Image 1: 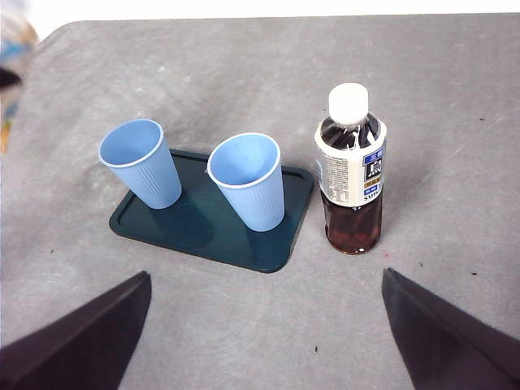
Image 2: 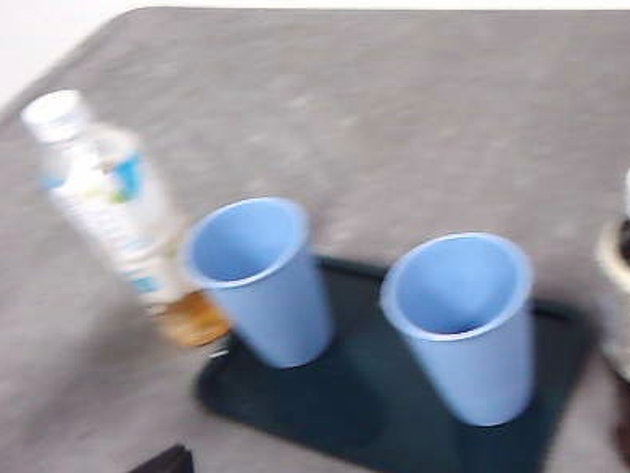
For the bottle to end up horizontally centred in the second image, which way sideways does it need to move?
right
